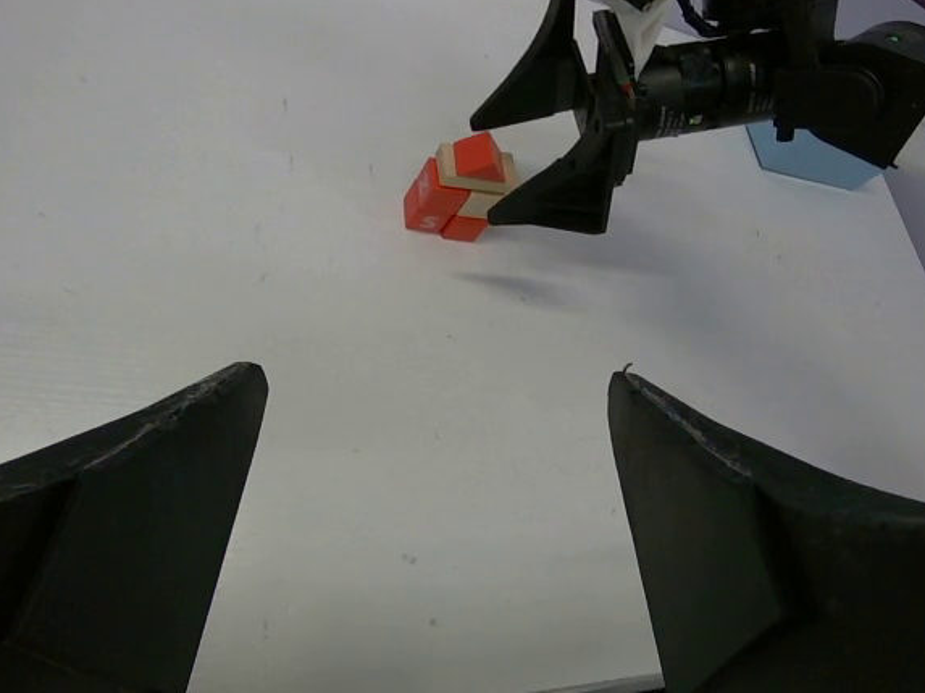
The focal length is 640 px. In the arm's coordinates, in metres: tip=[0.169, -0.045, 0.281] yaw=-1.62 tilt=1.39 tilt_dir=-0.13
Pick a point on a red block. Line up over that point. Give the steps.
Red block: pixel (431, 204)
Spot straight below the gripper: (257, 538)
Error right in the image ≈ 0.083 m
Error up in the image ≈ 0.237 m
Image right, in the arm's axes = (cos(yaw), sin(yaw)) = (cos(-1.62), sin(-1.62)) = (-0.049, -0.999)
Image up, in the arm's axes = (-sin(yaw), cos(yaw)) = (0.999, -0.049)
Move = error right × image right + error up × image up = 0.083 × (-0.049, -0.999) + 0.237 × (0.999, -0.049) = (0.233, -0.095) m
New position = tip + move = (0.169, -0.045) + (0.233, -0.095) = (0.402, -0.140) m
Distance to move = √(0.233² + (-0.095)²) = 0.252 m
Lined up before the move (within 0.02 m)? 0.252 ≥ 0.02, so no
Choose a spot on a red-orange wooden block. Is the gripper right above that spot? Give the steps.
Red-orange wooden block: pixel (464, 228)
Spot straight below the gripper: (257, 538)
Error right in the image ≈ 0.119 m
Error up in the image ≈ 0.239 m
Image right, in the arm's axes = (cos(yaw), sin(yaw)) = (cos(-1.62), sin(-1.62)) = (-0.049, -0.999)
Image up, in the arm's axes = (-sin(yaw), cos(yaw)) = (0.999, -0.049)
Move = error right × image right + error up × image up = 0.119 × (-0.049, -0.999) + 0.239 × (0.999, -0.049) = (0.233, -0.131) m
New position = tip + move = (0.169, -0.045) + (0.233, -0.131) = (0.402, -0.176) m
Distance to move = √(0.233² + (-0.131)²) = 0.267 m
Lined up (within 0.02 m)? 0.267 ≥ 0.02, so no
